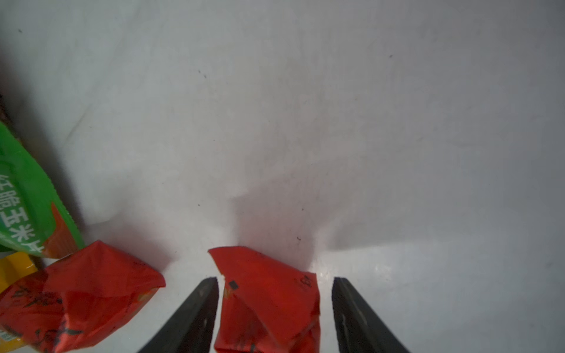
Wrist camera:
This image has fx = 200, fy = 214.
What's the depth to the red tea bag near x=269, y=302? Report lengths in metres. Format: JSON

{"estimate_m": 0.077}

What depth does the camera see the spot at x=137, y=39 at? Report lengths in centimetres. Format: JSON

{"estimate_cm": 10.1}

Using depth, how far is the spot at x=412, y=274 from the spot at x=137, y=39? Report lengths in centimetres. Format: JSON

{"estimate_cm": 17.9}

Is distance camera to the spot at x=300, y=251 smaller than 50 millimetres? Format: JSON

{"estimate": false}

